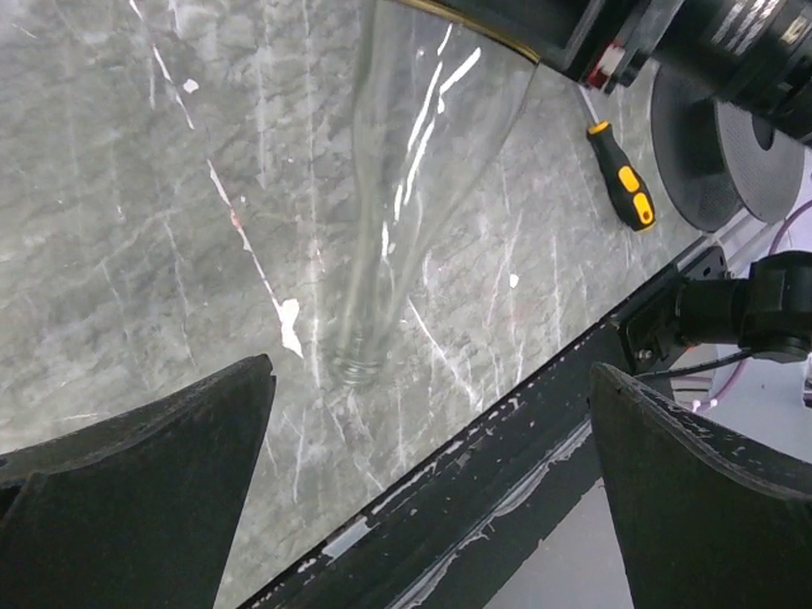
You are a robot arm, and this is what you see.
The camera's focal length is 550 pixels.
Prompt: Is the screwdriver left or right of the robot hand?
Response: In this image, the screwdriver sits on the gripper's right.

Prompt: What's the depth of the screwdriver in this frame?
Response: From the lens, the screwdriver is about 471 mm away.

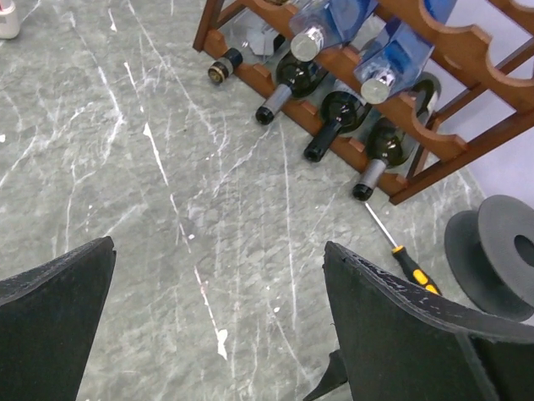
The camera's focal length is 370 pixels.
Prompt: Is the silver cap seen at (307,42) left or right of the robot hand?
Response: In this image, the silver cap seen at (307,42) sits on the gripper's right.

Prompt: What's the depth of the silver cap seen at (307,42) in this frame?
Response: From the lens, the silver cap seen at (307,42) is about 426 mm away.

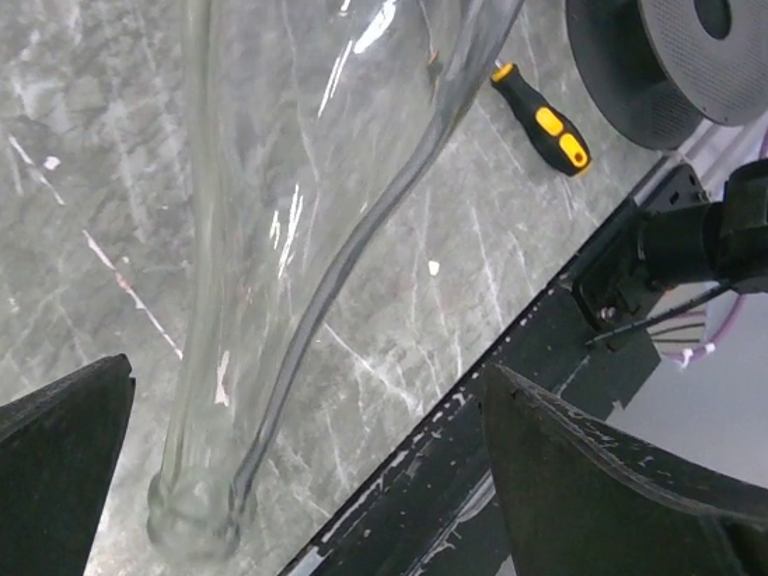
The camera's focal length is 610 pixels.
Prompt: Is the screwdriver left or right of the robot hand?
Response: In this image, the screwdriver sits on the gripper's right.

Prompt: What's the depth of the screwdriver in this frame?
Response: From the lens, the screwdriver is about 451 mm away.

